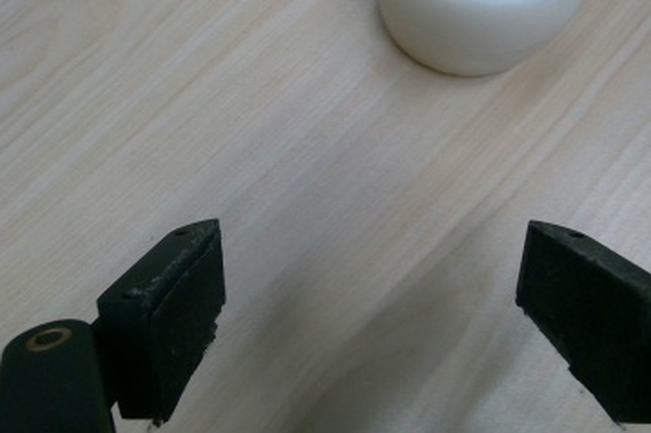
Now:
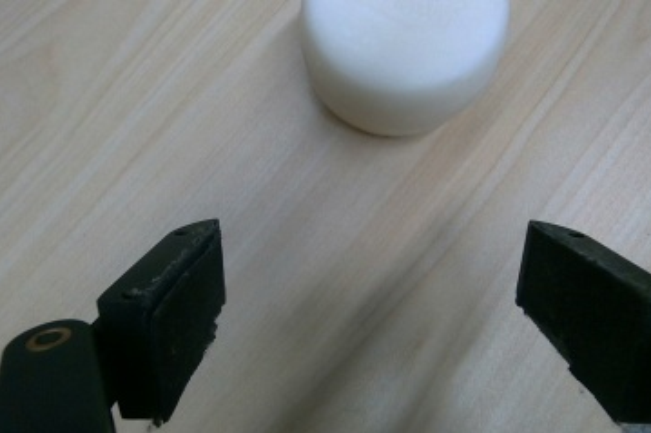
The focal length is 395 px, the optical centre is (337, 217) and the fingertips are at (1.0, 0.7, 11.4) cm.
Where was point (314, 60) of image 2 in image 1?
out of view
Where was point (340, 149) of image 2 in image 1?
[403, 88]
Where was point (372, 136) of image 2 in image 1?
[440, 75]
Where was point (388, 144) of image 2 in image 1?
[456, 84]
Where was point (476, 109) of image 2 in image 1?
[558, 45]
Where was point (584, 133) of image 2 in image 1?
out of view
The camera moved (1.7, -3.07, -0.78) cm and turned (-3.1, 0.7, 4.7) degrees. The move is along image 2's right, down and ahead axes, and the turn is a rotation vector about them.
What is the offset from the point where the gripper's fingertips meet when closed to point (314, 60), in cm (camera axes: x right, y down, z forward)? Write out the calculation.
Same point in image 1: out of view, so can't triangulate
Depth ≈ 11.9 cm
Right of the camera = (x − centre x) × depth ÷ focal length = (314 − 337) × 11.9 ÷ 395 = -0.7 cm
Down from the camera = (y − centre y) × depth ÷ focal length = (60 − 217) × 11.9 ÷ 395 = -4.7 cm
Offset = (right, down, depth) − fingertips = (-0.7, -4.7, 11.9) − (1.0, 0.7, 11.4) = (-1.7, -5.4, 0.5) cm
Between the fingers? no
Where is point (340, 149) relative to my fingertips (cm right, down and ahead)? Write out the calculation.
Same point in image 1: (403, 88)
Lens distortion: small
Corrected for the turn = (403, 88) rotated by (3.1, -0.7, -4.7) degrees = (387, 59)
Disparity in y = 59 − 149 = -90 px
Pixels from centre = 59 − 217 = -158 px
Depth = (focal length × move down − pixels from centre × move ahead) ÷ disparity = (395 × (-3.07) − (-158) × (-0.78)) ÷ (-90) = (-1212.65 − 123.24) ÷ (-90) = -1335.89 ÷ (-90) = 14.8 cm
Right of the camera = (x − centre x) × depth ÷ focal length = (340 − 337) × 14.8 ÷ 395 = 0.1 cm
Down from the camera = (y − centre y) × depth ÷ focal length = (149 − 217) × 14.8 ÷ 395 = -2.5 cm
Offset = (right, down, depth) − fingertips = (0.1, -2.5, 14.8) − (1.0, 0.7, 11.4) = (-0.9, -3.2, 3.4) cm
Between the fingers? no
